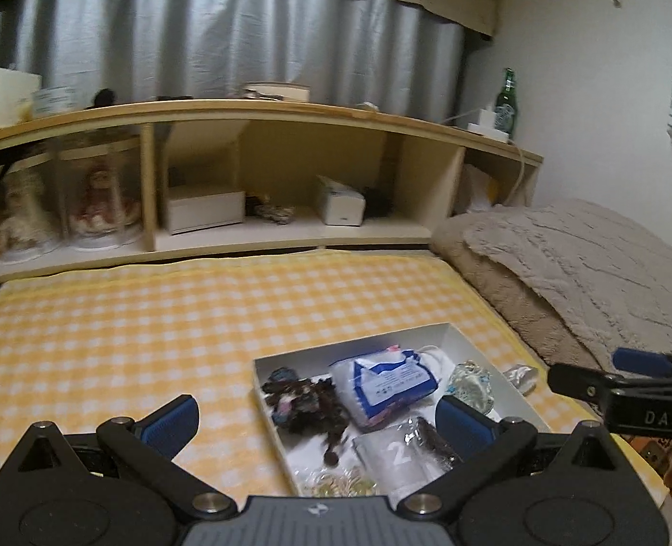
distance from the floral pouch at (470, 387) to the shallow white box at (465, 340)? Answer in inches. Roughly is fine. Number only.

4

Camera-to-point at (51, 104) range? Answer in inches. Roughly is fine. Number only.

16

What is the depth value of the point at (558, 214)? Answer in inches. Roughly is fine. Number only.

26

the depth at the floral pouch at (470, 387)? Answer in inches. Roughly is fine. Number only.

16

